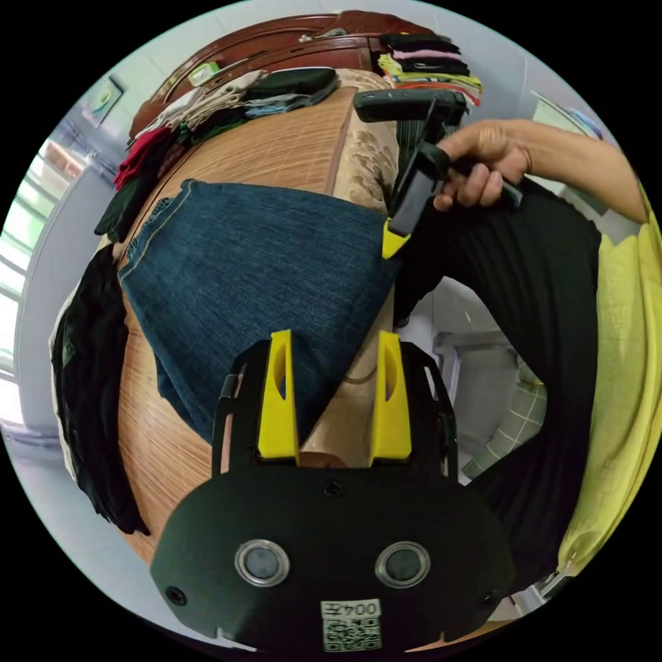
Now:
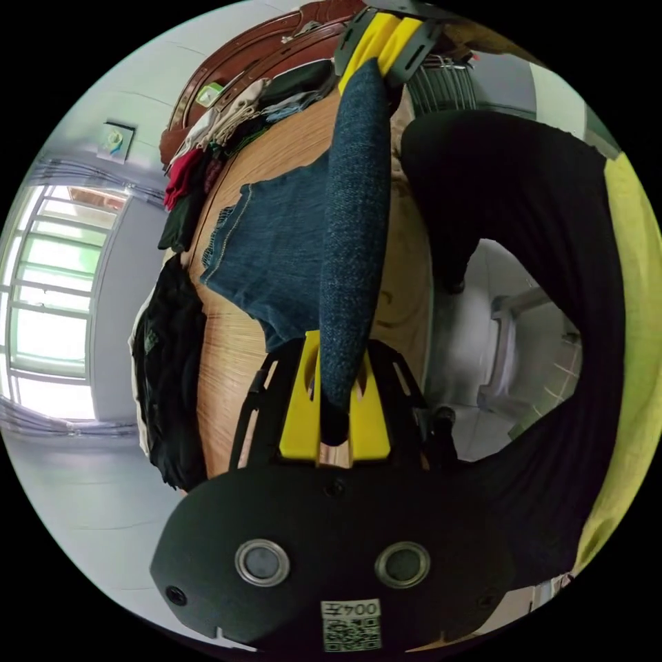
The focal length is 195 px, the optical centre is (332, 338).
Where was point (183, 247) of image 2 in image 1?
[118, 236]
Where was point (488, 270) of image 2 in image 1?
[432, 307]
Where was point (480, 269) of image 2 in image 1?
[425, 305]
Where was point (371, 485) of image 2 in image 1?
on the gripper
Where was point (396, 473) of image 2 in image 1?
on the gripper
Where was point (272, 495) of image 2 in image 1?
on the gripper
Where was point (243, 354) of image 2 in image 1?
hidden
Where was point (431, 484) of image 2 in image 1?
on the gripper
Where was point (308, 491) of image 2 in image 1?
on the gripper
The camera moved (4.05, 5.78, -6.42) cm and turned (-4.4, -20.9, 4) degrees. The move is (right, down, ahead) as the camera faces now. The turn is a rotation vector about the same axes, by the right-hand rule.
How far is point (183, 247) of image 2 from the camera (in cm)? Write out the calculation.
Match in image 1: (118, 236)
Lens distortion: too large to triangulate
Depth ≈ 86.4 cm
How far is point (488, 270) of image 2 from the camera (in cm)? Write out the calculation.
Match in image 1: (432, 307)
Lens distortion: too large to triangulate
Depth ≈ 71.3 cm
